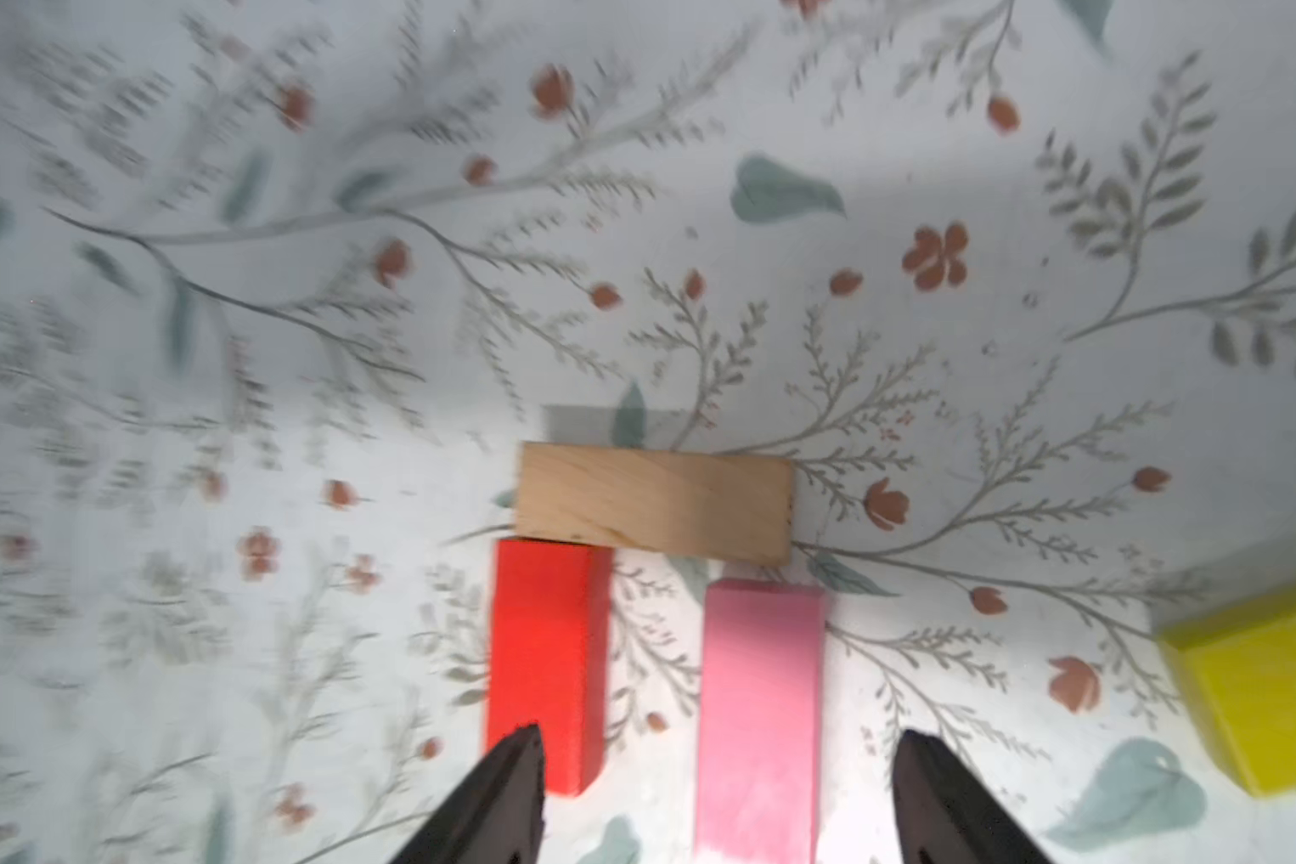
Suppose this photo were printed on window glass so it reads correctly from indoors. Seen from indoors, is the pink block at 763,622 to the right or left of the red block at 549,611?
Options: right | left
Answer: right
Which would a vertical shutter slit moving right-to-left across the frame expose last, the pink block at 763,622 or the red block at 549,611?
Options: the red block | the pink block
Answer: the red block
